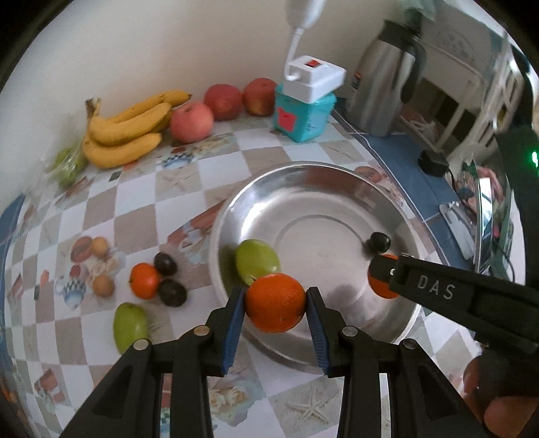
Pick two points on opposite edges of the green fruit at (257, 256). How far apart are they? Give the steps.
True size ≈ 3.6 cm
Endpoints: (236, 267), (273, 250)
Size in pixels = sqrt((273 - 236)^2 + (267 - 250)^2) = 41 px
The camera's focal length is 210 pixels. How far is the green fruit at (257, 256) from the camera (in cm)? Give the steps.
Distance = focal length * true size / size in pixels = 210 * 3.6 / 41 = 18.4 cm
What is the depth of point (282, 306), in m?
0.103
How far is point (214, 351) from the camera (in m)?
0.068
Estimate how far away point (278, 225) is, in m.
0.233
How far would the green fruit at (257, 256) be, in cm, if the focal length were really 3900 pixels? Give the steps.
Distance = focal length * true size / size in pixels = 3900 * 3.6 / 41 = 342.4 cm
